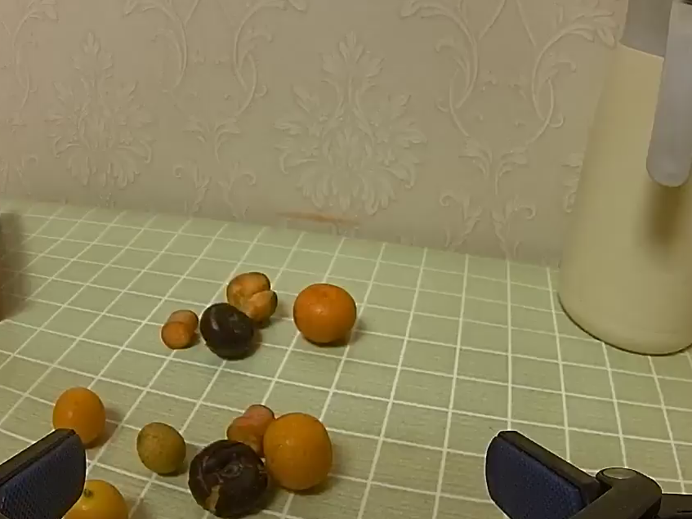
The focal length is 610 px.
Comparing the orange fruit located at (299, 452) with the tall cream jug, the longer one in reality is the tall cream jug.
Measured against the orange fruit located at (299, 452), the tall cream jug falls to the right in the image.
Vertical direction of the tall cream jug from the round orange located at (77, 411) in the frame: up
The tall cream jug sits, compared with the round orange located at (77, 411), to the right in the photo.
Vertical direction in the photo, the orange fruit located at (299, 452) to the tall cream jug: up.
